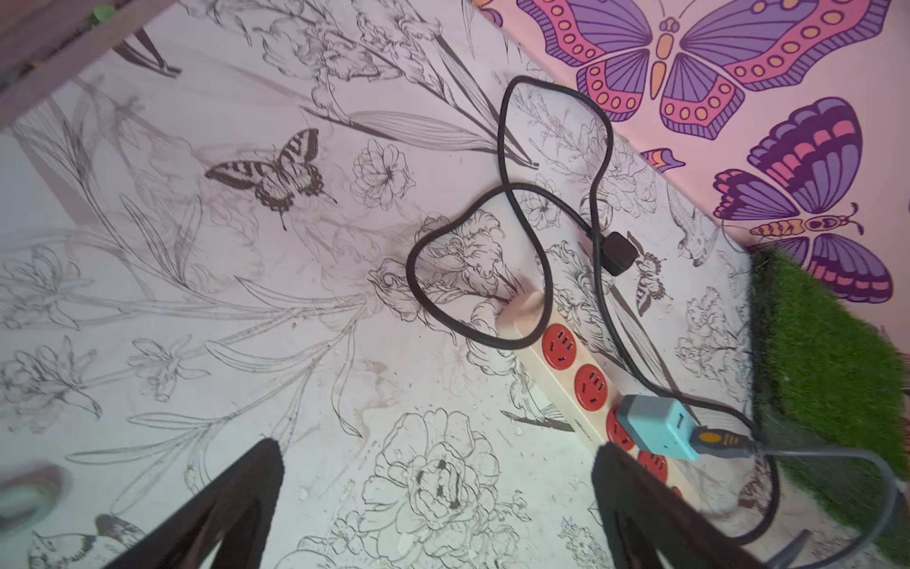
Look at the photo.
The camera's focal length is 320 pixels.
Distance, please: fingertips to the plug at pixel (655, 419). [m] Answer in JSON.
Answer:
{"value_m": 0.231}
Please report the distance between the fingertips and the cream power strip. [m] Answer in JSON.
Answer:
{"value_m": 0.220}
